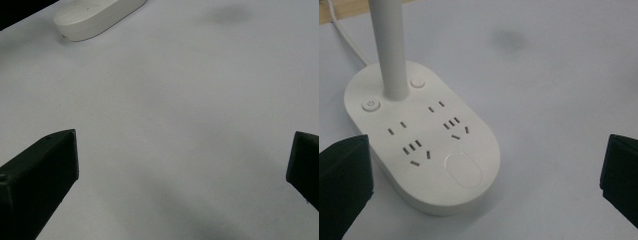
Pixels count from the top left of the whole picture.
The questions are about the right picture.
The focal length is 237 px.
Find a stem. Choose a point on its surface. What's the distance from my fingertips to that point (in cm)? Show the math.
Where the fingertips would meet: at (485, 142), depth ≈ 11.4 cm
Stem: at (389, 45), depth ≈ 17.8 cm
Ahead = object depth − fingertip depth = 17.8 − 11.4 = 6.4 cm
Right of the fingertips ≈ -6.7 cm
Down from the fingertips ≈ -6.9 cm
Total distance = √(ahead² + right² + down²) = √(6.4² + (-6.7)² + (-6.9)²) = 11.6 cm
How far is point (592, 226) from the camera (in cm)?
22.3
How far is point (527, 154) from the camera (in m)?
0.258
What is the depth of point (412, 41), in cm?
33.1
